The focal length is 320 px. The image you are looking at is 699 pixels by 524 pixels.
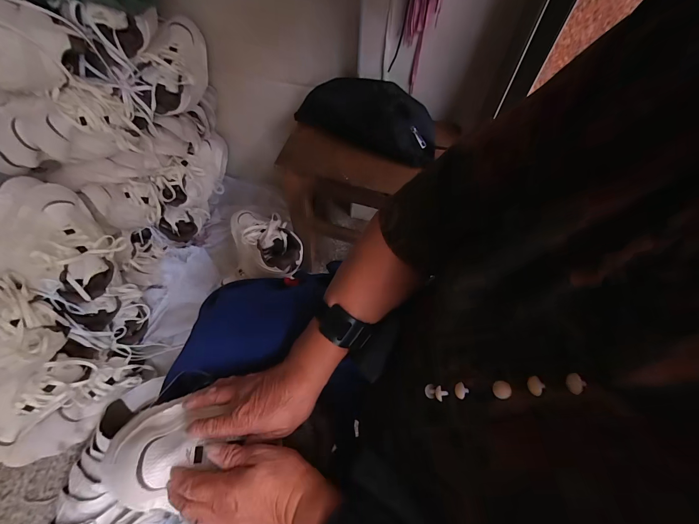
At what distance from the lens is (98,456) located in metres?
0.606

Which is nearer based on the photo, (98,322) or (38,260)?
(38,260)

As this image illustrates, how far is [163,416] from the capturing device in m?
0.377

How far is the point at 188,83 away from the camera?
25.67 inches

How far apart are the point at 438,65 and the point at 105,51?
615 mm

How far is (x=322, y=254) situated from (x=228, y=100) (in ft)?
1.716

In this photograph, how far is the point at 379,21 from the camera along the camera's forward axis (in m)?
0.550

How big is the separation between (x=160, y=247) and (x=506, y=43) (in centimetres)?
91.1

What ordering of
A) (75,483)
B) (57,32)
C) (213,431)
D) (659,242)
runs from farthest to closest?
(75,483) → (57,32) → (213,431) → (659,242)

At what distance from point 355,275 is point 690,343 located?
0.828 ft

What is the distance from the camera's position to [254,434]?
335 millimetres

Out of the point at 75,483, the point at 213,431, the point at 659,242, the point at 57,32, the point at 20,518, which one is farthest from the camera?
the point at 20,518

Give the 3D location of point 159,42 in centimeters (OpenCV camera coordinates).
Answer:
(-39.1, -45.3, 66.5)

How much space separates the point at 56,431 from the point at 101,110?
0.614 meters

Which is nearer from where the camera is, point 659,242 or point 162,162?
point 659,242

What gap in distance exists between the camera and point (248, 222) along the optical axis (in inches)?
31.16

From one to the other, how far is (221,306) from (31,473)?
26.15 inches

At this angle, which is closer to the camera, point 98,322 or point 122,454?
point 122,454

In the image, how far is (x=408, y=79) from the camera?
622mm

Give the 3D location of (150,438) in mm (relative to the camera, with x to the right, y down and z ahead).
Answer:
(-216, 192, 349)

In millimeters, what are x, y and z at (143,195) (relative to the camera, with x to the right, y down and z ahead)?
(-480, -154, 749)

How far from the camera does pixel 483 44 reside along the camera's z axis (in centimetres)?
53.7

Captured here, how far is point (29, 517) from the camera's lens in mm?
654
